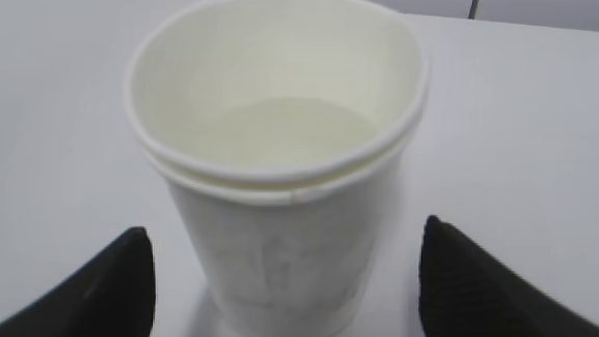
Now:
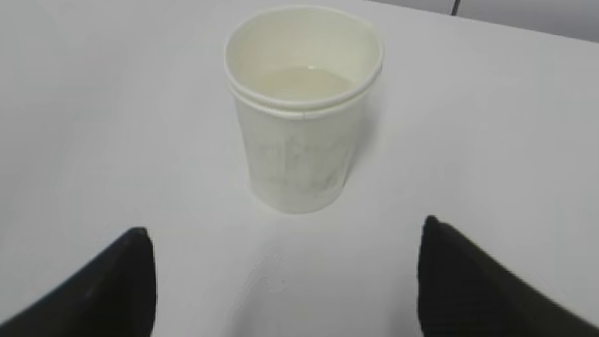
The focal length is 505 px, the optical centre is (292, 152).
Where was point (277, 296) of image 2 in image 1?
out of view
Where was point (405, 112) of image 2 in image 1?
[437, 155]
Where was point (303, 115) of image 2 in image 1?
[291, 196]
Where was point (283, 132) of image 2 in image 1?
[255, 230]
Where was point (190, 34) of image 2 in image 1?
[123, 73]
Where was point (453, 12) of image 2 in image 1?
[471, 17]
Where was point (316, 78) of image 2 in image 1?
[306, 117]
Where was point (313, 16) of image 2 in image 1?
[292, 12]
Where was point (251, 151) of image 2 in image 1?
[203, 257]
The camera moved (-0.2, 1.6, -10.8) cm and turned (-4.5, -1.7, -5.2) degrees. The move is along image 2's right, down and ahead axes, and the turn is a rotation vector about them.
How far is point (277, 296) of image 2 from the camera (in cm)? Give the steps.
In image 1: out of view, so can't triangulate
Depth ≈ 24.3 cm
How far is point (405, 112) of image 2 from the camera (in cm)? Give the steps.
In image 1: (437, 155)
Lens distortion: small
With the camera's turn undone = (437, 155) rotated by (4.5, 1.7, 5.2) degrees = (455, 129)
Disparity in x = 455 − 405 = 50 px
Pixels from centre = 455 − 292 = 163 px
Depth = (focal length × move right − pixels from centre × move ahead) / disparity = (505 × (-0.2) − 163 × (-10.8)) / 50 = (-101 − (-1760.4)) / 50 = 1659.4 / 50 = 33.2 cm
